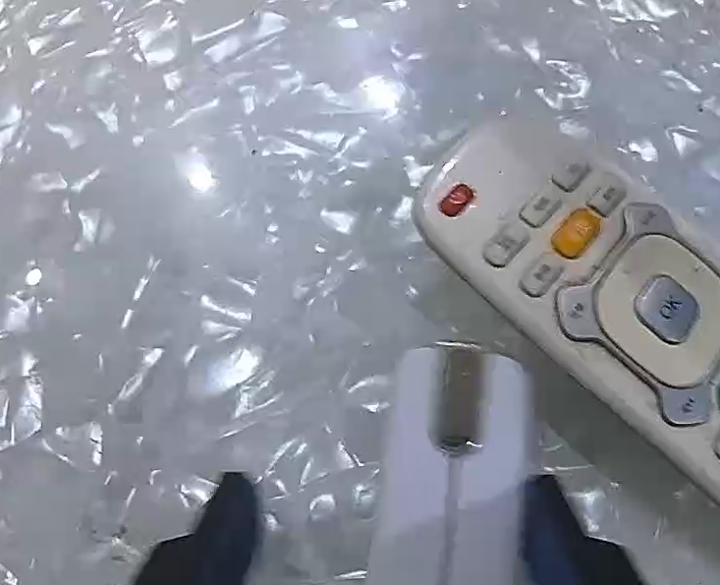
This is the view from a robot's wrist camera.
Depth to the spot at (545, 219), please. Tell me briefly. Depth: 122 millimeters.
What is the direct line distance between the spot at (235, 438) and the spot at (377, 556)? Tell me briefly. Around 42 millimeters, point to point.
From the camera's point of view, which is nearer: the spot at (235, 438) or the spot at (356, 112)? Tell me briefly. The spot at (235, 438), it seems.
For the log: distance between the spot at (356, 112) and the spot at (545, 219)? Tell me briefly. roughly 67 millimeters
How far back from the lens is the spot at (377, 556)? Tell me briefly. I'd estimate 114 millimeters.
